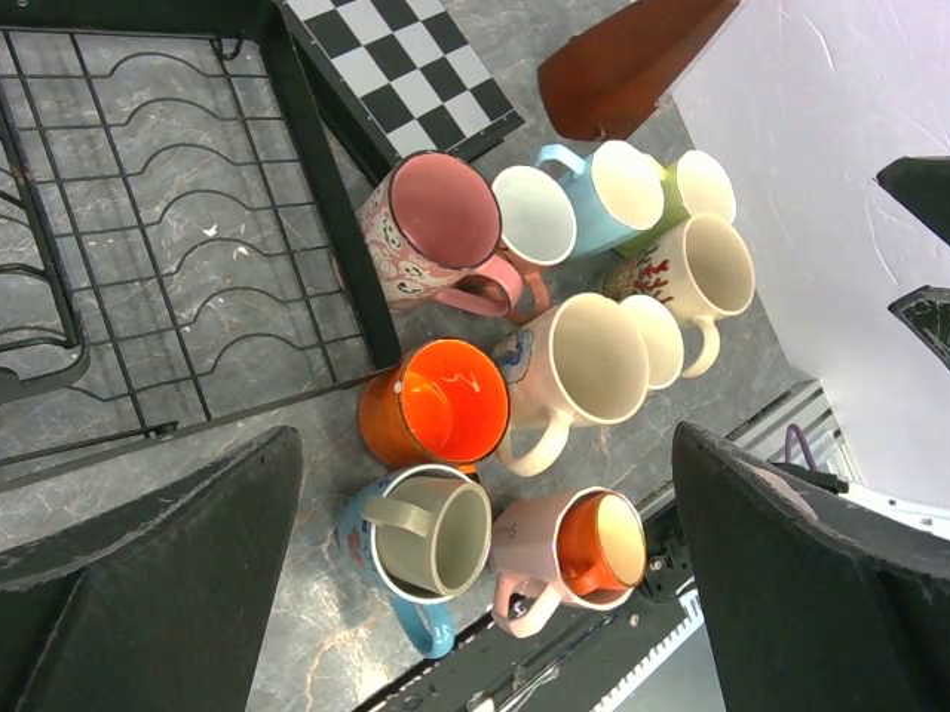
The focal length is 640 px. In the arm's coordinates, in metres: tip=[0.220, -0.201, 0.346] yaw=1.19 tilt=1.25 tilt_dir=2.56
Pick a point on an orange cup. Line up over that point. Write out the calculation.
Orange cup: pixel (432, 404)
Spot straight below the gripper: (229, 517)
Offset right in the image ~ 0.131 m
Offset up in the image ~ 0.086 m
Image right, in the arm's axes = (cos(yaw), sin(yaw)) = (cos(1.19), sin(1.19)) = (0.372, 0.928)
Image up, in the arm's axes = (-sin(yaw), cos(yaw)) = (-0.928, 0.372)
Move = offset right * image right + offset up * image up = 0.131 * (0.372, 0.928) + 0.086 * (-0.928, 0.372) = (-0.031, 0.154) m
Target = tip + move = (0.220, -0.201) + (-0.031, 0.154) = (0.189, -0.047) m
Distance to move = sqrt((-0.031)**2 + 0.154**2) = 0.157 m
Lined up to begin with (within 0.02 m)? 0.157 >= 0.02, so no
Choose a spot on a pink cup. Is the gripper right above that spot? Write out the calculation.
Pink cup: pixel (432, 208)
Spot straight below the gripper: (229, 517)
Offset right in the image ~ 0.086 m
Offset up in the image ~ 0.196 m
Image right, in the arm's axes = (cos(yaw), sin(yaw)) = (cos(1.19), sin(1.19)) = (0.372, 0.928)
Image up, in the arm's axes = (-sin(yaw), cos(yaw)) = (-0.928, 0.372)
Move = offset right * image right + offset up * image up = 0.086 * (0.372, 0.928) + 0.196 * (-0.928, 0.372) = (-0.150, 0.153) m
Target = tip + move = (0.220, -0.201) + (-0.150, 0.153) = (0.070, -0.048) m
Distance to move = sqrt((-0.150)**2 + 0.153**2) = 0.214 m
Lined up (within 0.02 m)? 0.214 >= 0.02, so no
